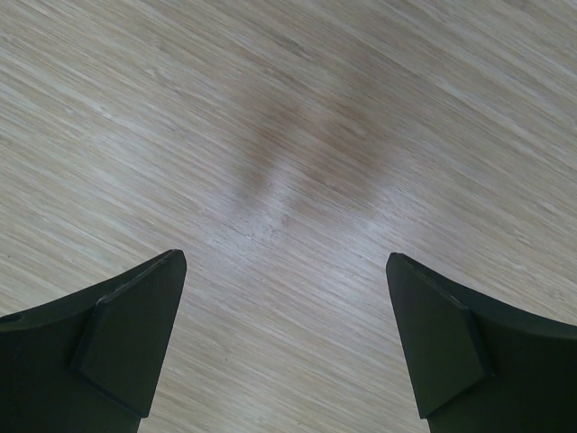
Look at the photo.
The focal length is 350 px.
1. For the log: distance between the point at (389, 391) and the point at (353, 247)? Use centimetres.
Close to 11.9 centimetres.
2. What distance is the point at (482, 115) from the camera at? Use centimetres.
The camera is 19.8 centimetres from the point at (482, 115).
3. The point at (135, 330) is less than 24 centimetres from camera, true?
Yes
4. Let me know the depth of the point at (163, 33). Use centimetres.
About 19.9 centimetres.
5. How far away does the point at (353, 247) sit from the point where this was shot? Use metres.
Estimated at 0.229 metres.
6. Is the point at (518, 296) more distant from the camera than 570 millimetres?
No
